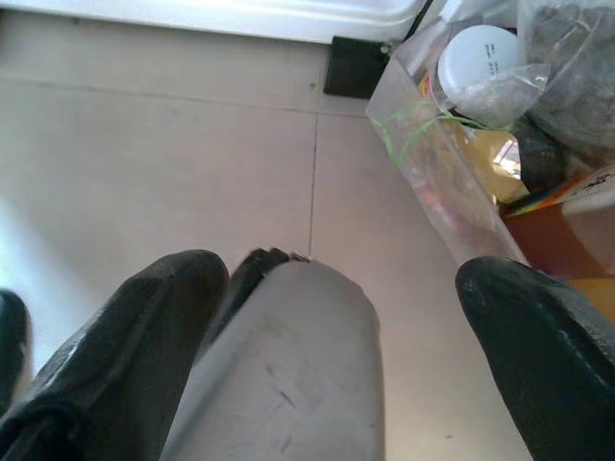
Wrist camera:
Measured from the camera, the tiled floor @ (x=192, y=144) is 460 millimeters away.
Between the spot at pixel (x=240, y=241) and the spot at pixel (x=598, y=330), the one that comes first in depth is the spot at pixel (x=598, y=330).
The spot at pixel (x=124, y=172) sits 453 millimeters from the camera.
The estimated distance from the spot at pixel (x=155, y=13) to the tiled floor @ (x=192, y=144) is 169 millimeters.
